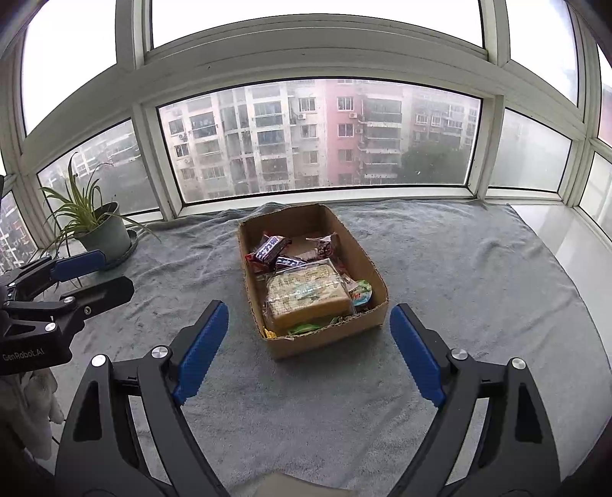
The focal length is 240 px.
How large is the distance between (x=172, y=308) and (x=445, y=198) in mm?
705

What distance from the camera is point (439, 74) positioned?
355 mm

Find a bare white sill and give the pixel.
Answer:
[566,237]

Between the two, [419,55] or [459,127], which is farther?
[459,127]

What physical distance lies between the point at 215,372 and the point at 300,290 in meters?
0.17

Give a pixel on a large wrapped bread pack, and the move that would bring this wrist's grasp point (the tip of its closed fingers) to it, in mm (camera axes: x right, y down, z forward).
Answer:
(306, 294), offset (-2, 35, 187)

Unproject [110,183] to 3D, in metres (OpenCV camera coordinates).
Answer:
(-0.589, -0.176, 0.507)

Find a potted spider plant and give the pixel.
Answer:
(100, 226)

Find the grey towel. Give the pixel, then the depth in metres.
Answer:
(459, 275), 0.367 metres

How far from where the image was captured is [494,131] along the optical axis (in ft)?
1.43

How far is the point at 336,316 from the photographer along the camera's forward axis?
0.31 m

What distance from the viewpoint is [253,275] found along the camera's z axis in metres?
0.38

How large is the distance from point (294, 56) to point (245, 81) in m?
0.12

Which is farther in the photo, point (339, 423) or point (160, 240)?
point (160, 240)

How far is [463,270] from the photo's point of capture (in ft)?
1.23

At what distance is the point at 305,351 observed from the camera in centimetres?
29.1

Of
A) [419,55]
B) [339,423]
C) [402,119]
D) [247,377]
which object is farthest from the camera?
[402,119]

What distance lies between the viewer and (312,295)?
0.32m

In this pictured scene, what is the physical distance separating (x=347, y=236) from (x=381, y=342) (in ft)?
0.59

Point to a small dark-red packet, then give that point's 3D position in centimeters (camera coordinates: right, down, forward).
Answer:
(325, 245), at (3.0, 0.5, 39.1)

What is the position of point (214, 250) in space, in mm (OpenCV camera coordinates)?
(-193, 18, 463)

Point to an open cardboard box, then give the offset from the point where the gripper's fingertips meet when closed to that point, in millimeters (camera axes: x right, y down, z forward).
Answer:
(367, 268), offset (87, 1, 206)

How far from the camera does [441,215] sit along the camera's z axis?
520 millimetres
